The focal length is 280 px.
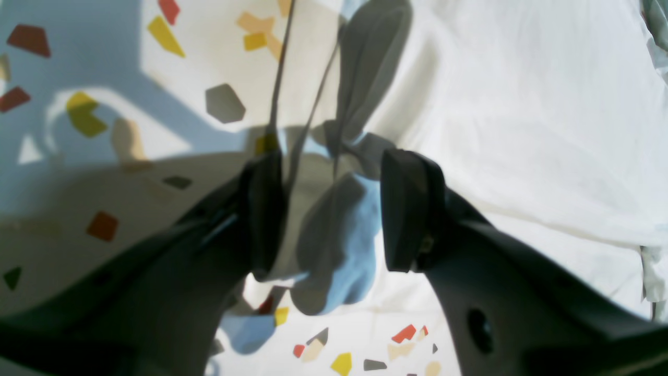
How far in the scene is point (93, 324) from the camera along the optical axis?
0.152 feet

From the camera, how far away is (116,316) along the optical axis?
0.049 metres

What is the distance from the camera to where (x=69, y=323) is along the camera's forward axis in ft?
0.149

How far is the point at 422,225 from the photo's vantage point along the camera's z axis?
0.272ft
